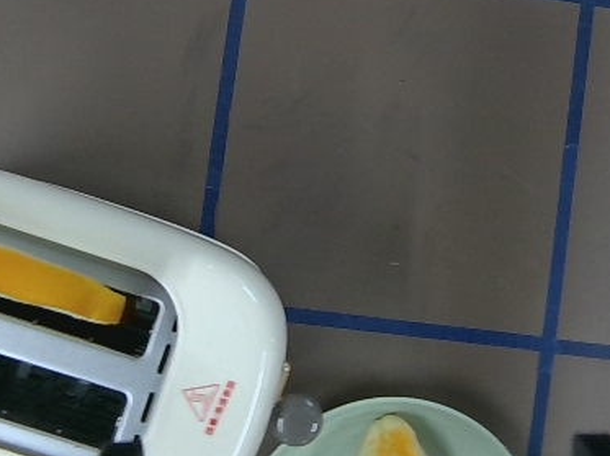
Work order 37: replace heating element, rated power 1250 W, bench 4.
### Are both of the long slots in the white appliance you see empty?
No, one slot has a yellow-orange item in it and the other looks empty.

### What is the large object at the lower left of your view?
A white toaster

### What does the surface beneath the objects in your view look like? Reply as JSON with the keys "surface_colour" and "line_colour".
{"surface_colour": "greyish brown", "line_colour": "blue"}

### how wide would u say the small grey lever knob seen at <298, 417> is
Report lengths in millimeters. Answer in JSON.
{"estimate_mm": 23}

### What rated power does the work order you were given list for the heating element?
1250 W

